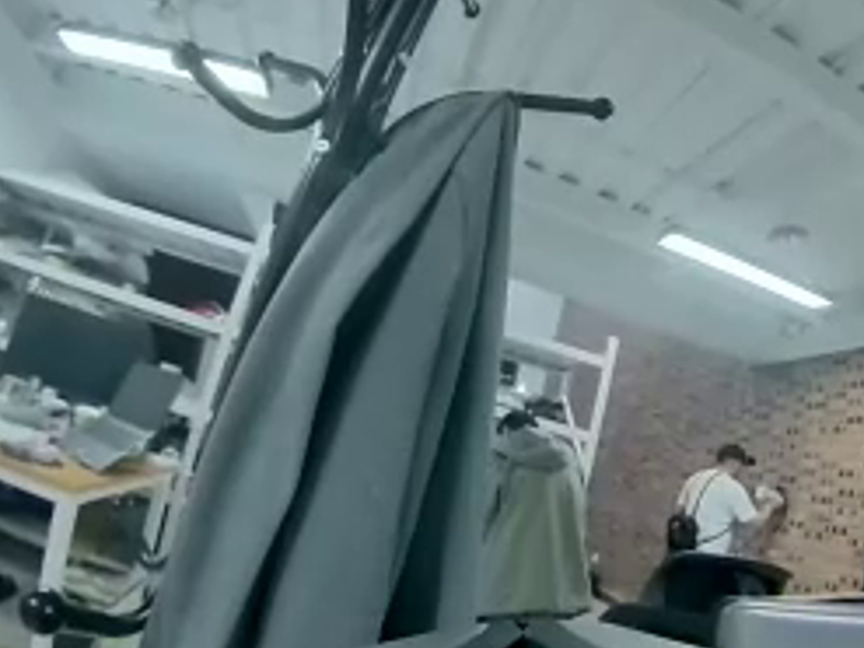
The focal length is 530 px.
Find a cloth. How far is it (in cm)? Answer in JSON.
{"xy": [337, 506], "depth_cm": 19.8}
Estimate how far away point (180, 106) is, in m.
2.862
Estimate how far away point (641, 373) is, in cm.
578.2
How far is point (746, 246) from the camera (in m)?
3.150
